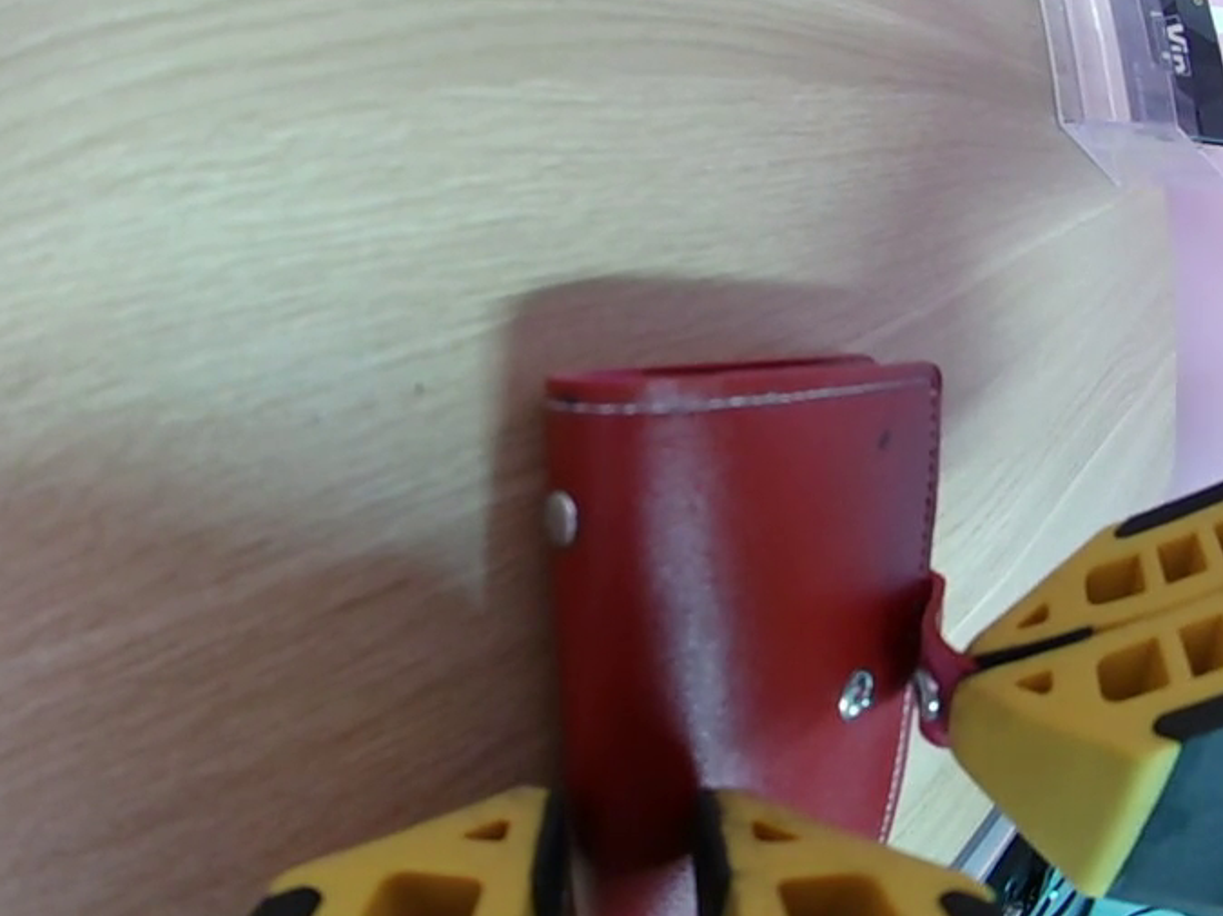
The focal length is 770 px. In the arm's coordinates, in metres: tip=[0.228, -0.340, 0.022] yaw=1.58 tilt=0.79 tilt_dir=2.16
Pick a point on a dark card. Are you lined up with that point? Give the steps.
Dark card: at (1182, 48)
Going straight down, the gripper lands at: (633, 816)
Offset right in the picture ≈ 0.266 m
Offset up in the picture ≈ 0.204 m
Picture right, in the arm's axes = (cos(yaw), sin(yaw)) = (cos(1.58), sin(1.58)) = (-0.009, 1.000)
Picture up, in the arm's axes = (-sin(yaw), cos(yaw)) = (-1.000, -0.009)
Move = offset right * picture right + offset up * picture up = 0.266 * (-0.009, 1.000) + 0.204 * (-1.000, -0.009) = (-0.206, 0.264) m
New position = tip + move = (0.228, -0.340) + (-0.206, 0.264) = (0.022, -0.076) m
Length of the move = sqrt((-0.206)^2 + 0.264^2) = 0.335 m
Lined up (within 0.02 m)? 0.335 >= 0.02, so no
